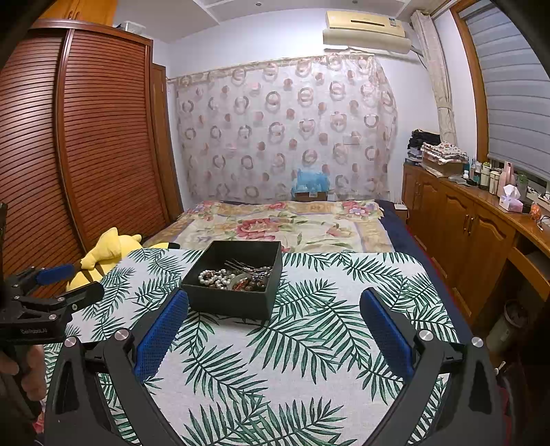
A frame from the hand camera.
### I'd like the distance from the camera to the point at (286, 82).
Maybe 169.8 cm.

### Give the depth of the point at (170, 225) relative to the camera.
138.4 cm.

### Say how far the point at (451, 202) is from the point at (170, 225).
Roughly 198.9 cm.

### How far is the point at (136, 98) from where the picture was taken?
Estimated at 93.6 cm.

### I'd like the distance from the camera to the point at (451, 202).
Estimated at 106.9 cm.

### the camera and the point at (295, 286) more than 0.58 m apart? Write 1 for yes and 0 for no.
0

